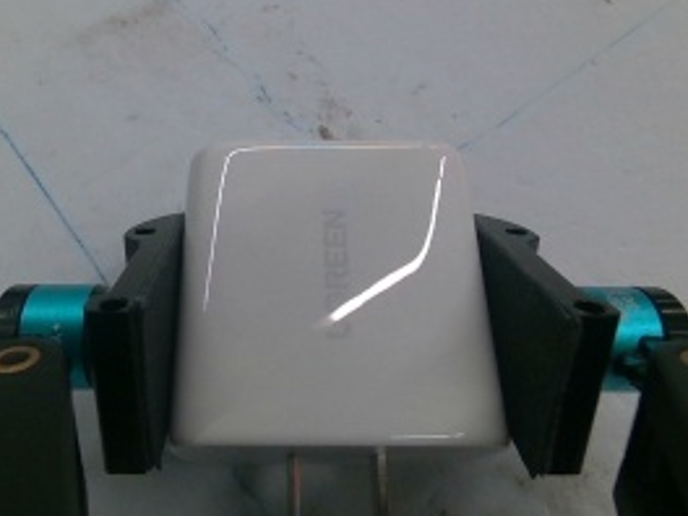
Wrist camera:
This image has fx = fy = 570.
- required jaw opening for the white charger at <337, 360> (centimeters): 4.4
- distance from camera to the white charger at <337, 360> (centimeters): 7.7
